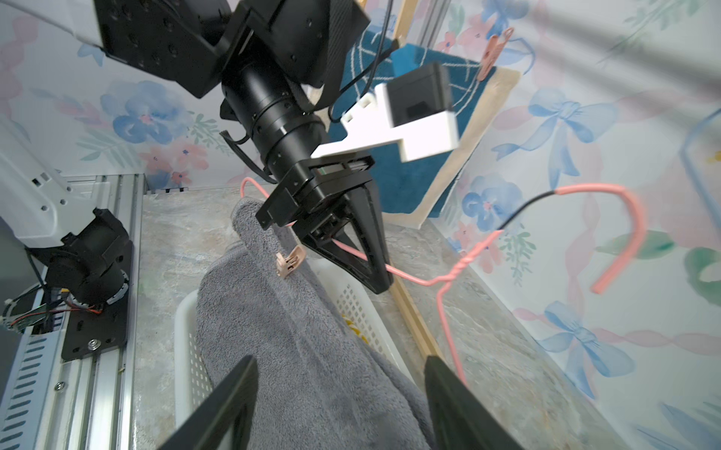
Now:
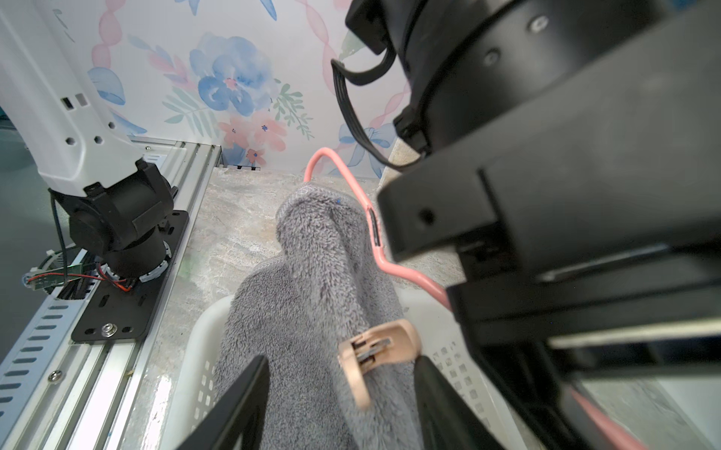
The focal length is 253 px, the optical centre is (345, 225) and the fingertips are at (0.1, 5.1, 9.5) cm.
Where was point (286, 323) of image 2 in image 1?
[238, 296]
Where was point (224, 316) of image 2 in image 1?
[195, 302]
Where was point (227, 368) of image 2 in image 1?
[204, 333]
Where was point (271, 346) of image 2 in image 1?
[231, 312]
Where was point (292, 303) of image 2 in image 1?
[239, 283]
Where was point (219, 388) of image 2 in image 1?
[201, 346]
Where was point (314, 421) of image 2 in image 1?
[266, 342]
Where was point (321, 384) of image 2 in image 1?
[267, 325]
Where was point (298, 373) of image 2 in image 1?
[252, 322]
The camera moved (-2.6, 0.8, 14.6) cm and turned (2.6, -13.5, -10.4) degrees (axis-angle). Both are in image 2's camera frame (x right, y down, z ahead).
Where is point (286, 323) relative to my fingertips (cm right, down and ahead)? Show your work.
In image 1: (238, 296)
Lens distortion: small
Without the rotation = (238, 296) rotated by (-2.6, 13.5, 10.4) degrees = (291, 289)
Disparity in y = 289 − 323 = -34 px
Pixels from centre = 289 − 225 = 64 px
Depth = (focal length × move down − pixels from centre × move ahead) ÷ disparity = (253 × 0.8 − 64 × 14.6) ÷ (-34) = (202.4 − 934.4) ÷ (-34) = -732 ÷ (-34) = 21.5 cm
Right of the camera ≈ -5.0 cm
Down from the camera ≈ 7.8 cm
Offset = (right, down, depth) − fingertips = (-5.0, 7.8, 21.5) − (0.1, 5.1, 9.5) = (-5.1, 2.7, 12.0) cm
Between the fingers? no
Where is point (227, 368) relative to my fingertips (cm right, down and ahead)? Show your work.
In image 1: (204, 333)
Lens distortion: small
Without the rotation = (204, 333) rotated by (-2.6, 13.5, 10.4) degrees = (256, 315)
Disparity in y = 315 − 368 = -53 px
Pixels from centre = 315 − 225 = 90 px
Depth = (focal length × move down − pixels from centre × move ahead) ÷ disparity = (253 × 0.8 − 90 × 14.6) ÷ (-53) = (202.4 − 1314) ÷ (-53) = -1111.6 ÷ (-53) = 21.0 cm
Right of the camera ≈ -9.7 cm
Down from the camera ≈ 11.2 cm
Offset = (right, down, depth) − fingertips = (-9.7, 11.2, 21.0) − (0.1, 5.1, 9.5) = (-9.8, 6.1, 11.5) cm
Between the fingers? no
